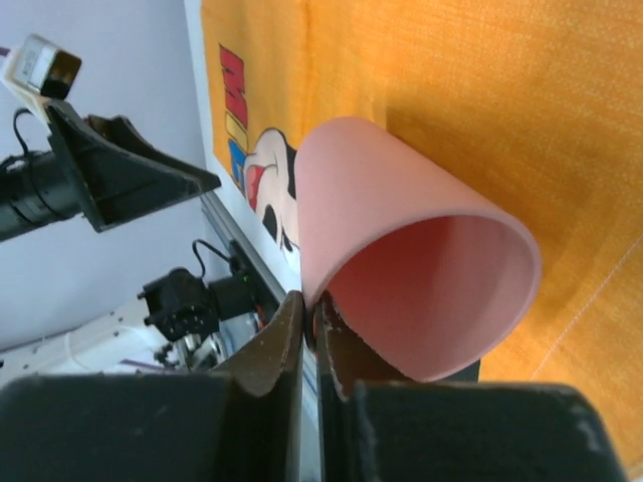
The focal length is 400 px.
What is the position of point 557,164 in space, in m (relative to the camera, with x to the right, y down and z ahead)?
(0.091, -0.031, 0.150)

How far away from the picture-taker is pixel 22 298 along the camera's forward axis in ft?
2.427

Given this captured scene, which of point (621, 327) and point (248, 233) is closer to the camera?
point (621, 327)

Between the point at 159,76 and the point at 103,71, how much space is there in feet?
0.270

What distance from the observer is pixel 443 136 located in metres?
0.196

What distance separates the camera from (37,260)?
0.720 meters

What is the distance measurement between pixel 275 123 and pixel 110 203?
164 mm

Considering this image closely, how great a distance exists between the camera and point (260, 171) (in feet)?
1.485

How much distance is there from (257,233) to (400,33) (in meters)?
0.366

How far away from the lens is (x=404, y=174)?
145 millimetres

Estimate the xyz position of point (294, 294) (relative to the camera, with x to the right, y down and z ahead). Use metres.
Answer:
(-0.009, 0.018, 0.137)

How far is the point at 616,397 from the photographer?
0.154 metres

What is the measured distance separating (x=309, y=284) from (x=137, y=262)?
0.790 meters

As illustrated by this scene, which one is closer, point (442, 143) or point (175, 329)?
point (442, 143)

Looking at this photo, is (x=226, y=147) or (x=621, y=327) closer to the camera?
(x=621, y=327)

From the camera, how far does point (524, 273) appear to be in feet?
0.475

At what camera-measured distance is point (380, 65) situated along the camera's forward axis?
222 millimetres

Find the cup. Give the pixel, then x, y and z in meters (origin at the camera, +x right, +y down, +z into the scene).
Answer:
(402, 252), at (0.044, 0.004, 0.217)
